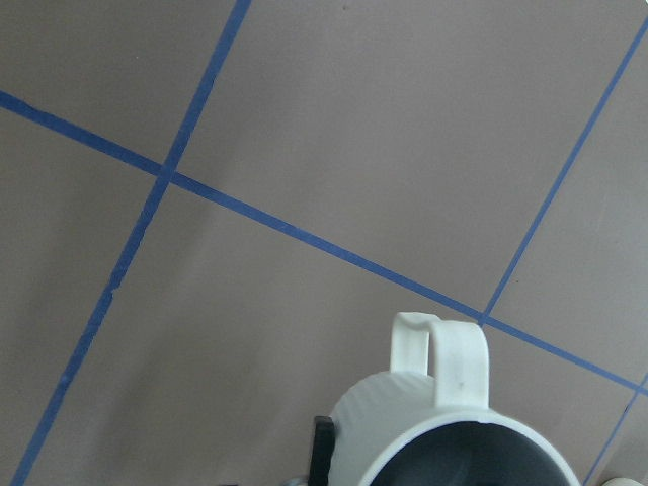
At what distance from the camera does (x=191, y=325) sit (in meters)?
0.406

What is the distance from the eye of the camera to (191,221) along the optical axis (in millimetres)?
382

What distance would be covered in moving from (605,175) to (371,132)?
0.337 m

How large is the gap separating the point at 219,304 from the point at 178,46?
209mm

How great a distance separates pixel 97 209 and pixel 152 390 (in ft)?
0.539

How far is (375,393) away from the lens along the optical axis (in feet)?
0.627

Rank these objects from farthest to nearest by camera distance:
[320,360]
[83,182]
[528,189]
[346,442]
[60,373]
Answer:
[528,189] > [320,360] > [60,373] > [83,182] > [346,442]

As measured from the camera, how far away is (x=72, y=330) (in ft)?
1.204

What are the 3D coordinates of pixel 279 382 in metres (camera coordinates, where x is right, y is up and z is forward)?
(-0.044, -0.133, 0.461)

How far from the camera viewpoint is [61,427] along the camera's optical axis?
1.260 ft

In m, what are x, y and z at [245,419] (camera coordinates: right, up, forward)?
(-0.076, -0.168, 0.456)

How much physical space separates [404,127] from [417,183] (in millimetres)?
58

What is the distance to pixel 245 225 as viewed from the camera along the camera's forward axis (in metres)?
0.402

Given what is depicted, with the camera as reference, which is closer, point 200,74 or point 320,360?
point 200,74

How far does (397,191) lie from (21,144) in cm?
30.9

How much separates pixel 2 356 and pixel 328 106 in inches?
12.67

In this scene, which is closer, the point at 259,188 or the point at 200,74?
the point at 200,74

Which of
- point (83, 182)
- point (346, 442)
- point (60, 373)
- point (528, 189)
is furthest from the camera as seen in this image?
point (528, 189)

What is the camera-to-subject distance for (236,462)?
1.527 ft

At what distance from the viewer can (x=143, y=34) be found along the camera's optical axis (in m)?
0.332

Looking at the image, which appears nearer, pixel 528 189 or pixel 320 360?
pixel 320 360

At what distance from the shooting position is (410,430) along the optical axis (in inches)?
6.19

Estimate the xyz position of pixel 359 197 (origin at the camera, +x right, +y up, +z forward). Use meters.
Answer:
(0.033, 0.045, 0.441)
